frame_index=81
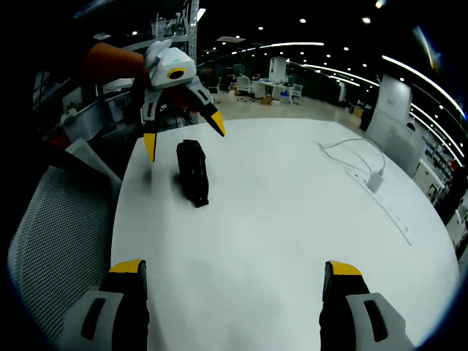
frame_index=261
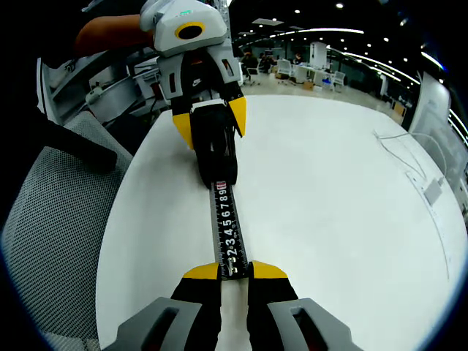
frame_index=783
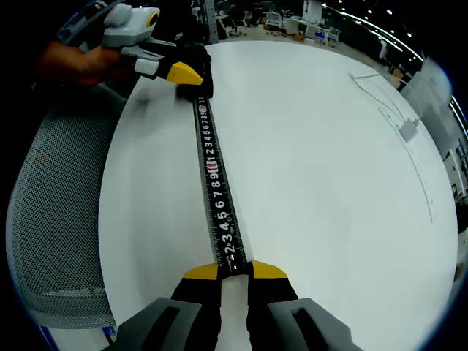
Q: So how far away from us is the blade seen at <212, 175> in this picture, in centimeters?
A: 13.5cm
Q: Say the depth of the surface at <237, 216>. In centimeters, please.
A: 13.9cm
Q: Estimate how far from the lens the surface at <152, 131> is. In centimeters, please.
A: 18.9cm
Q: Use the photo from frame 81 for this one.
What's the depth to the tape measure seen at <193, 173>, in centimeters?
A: 23.8cm
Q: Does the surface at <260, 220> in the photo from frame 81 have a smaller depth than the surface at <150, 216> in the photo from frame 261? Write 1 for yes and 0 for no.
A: 0
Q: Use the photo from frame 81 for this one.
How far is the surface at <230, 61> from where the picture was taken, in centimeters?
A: 405.0cm
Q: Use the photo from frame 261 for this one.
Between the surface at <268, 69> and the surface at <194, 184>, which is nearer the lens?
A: the surface at <194, 184>
